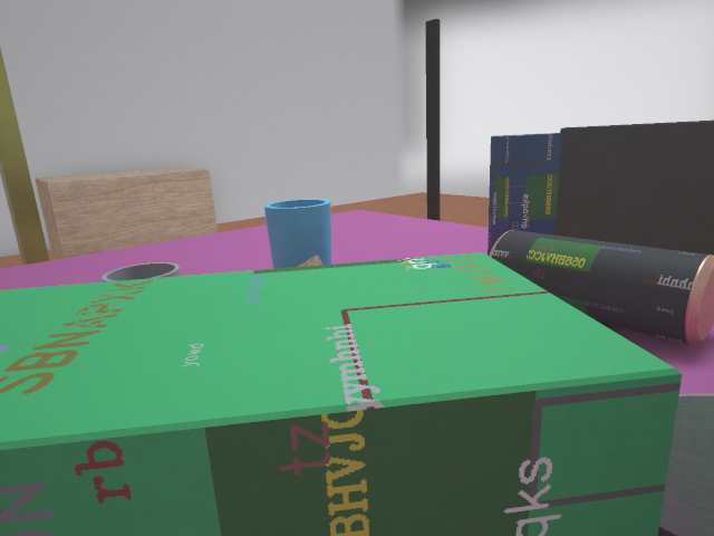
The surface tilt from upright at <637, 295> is 9°.
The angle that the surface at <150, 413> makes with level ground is 0°.
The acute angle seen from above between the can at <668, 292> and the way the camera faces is 40°.
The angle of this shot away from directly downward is 75°.
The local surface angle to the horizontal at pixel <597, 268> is 55°.
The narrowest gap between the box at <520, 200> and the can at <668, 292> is 61 millimetres.
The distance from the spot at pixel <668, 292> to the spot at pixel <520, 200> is 187 millimetres.
